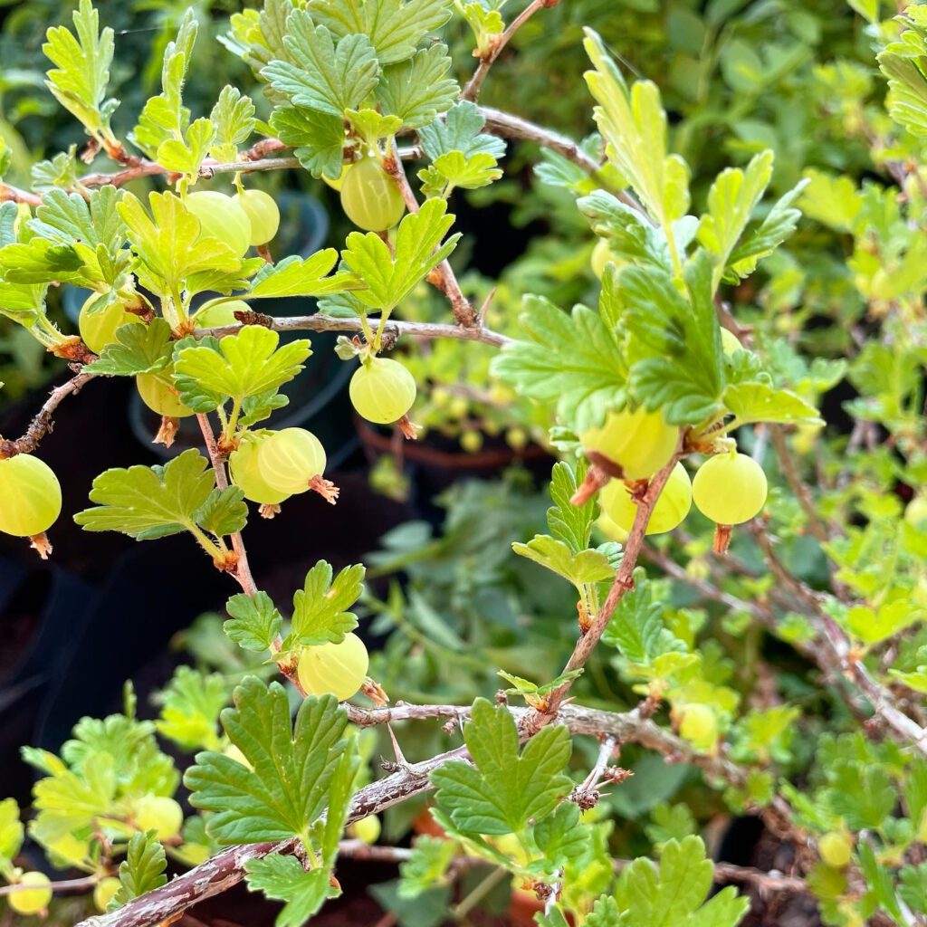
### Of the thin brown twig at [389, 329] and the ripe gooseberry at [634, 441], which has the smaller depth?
ripe gooseberry

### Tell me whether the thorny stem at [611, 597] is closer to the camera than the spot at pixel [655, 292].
No

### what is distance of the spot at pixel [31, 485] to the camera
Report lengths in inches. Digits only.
9.9

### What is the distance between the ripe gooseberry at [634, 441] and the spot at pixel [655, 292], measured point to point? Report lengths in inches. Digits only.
1.0

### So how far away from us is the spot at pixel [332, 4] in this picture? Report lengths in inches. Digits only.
10.8

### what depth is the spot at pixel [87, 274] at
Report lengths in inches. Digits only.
9.7

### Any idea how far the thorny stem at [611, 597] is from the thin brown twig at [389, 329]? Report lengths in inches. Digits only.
3.0

